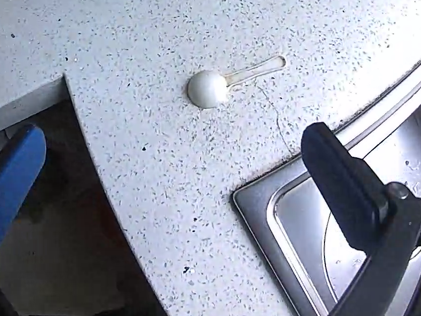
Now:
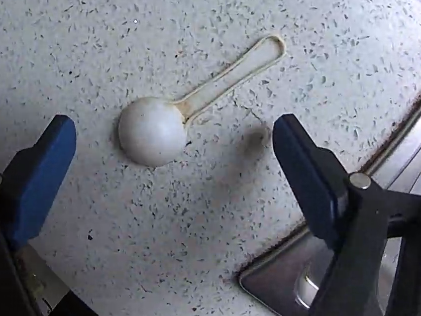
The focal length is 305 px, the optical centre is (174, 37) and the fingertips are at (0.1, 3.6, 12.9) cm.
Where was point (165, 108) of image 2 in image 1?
[219, 78]
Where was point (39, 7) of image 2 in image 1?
[158, 11]
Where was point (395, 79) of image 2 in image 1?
[345, 96]
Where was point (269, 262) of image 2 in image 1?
[255, 185]
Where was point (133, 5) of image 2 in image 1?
[214, 25]
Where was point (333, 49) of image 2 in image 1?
[311, 71]
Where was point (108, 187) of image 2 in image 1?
[170, 116]
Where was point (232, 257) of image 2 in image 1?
[232, 177]
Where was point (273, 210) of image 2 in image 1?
[263, 150]
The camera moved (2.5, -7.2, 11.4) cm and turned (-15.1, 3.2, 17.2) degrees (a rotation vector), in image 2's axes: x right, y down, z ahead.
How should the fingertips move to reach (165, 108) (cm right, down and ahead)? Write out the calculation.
Same point in image 1: (219, 78)
Lens distortion: small
With the camera's turn undone = (219, 78) rotated by (15.1, -3.2, -17.2) degrees = (200, -14)
Parallax in y = -14 − 108 = -122 px
Pixels from centre = -14 − 37 = -51 px
Depth = (focal length × move down − pixels from centre × move ahead) ÷ parallax = (305 × (-7.2) − (-51) × 11.4) ÷ (-122) = (-2196 − (-581.4)) ÷ (-122) = -1614.6 ÷ (-122) = 13.2 cm
Right of the camera = (x − centre x) × depth ÷ focal length = (165 − 174) × 13.2 ÷ 305 = -0.4 cm
Down from the camera = (y − centre y) × depth ÷ focal length = (108 − 37) × 13.2 ÷ 305 = 3.1 cm
From the fingertips = (right, down, depth) − fingertips = (-0.4, 3.1, 13.2) − (0.1, 3.6, 12.9) = (-0.5, -0.5, 0.3) cm
Between the fingers? yes
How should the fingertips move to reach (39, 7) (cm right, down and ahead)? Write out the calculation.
Same point in image 1: (158, 11)
Lens distortion: too large to triangulate
Estimated depth ≈ 15.2 cm
Right of the camera ≈ -7.2 cm
Down from the camera ≈ -1.6 cm
From the fingertips = (right, down, depth) − fingertips = (-7.2, -1.6, 15.2) − (0.1, 3.6, 12.9) = (-7.3, -5.2, 2.3) cm
Between the fingers? no
